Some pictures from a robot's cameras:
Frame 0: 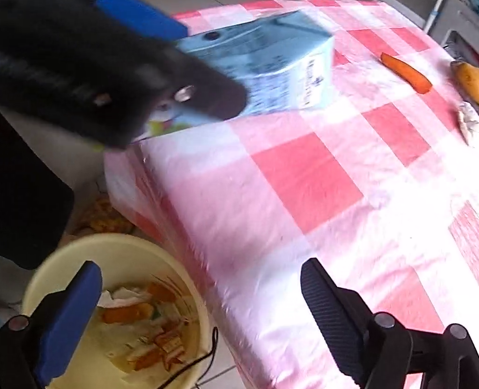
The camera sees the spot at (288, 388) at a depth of 4.1 inches.
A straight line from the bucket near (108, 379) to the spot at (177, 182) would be 15.2 inches long.
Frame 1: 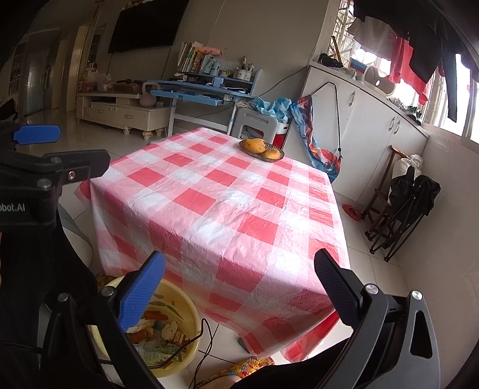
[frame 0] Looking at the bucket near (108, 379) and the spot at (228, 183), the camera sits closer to the spot at (228, 183).
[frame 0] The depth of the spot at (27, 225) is 10.4 inches.
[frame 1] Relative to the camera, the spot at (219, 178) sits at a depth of 15.1 inches.
